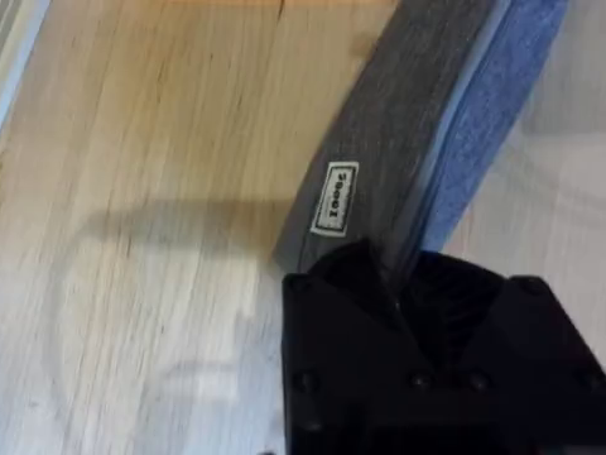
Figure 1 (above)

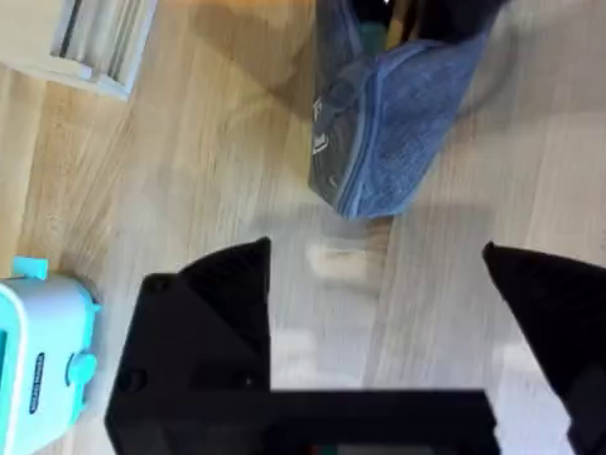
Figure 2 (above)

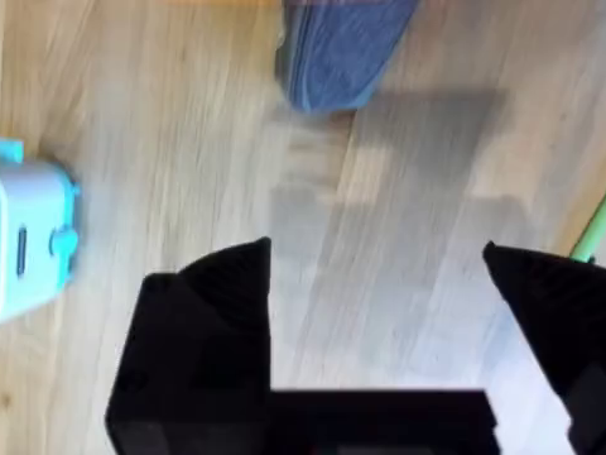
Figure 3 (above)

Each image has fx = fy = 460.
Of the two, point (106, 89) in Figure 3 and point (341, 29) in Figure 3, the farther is point (106, 89) in Figure 3.
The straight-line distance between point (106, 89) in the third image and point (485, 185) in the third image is 31.8 centimetres.
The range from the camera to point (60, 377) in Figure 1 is 25.0 centimetres.
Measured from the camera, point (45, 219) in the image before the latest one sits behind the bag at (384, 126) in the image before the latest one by 12.2 centimetres.
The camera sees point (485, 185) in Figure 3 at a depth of 34.9 centimetres.
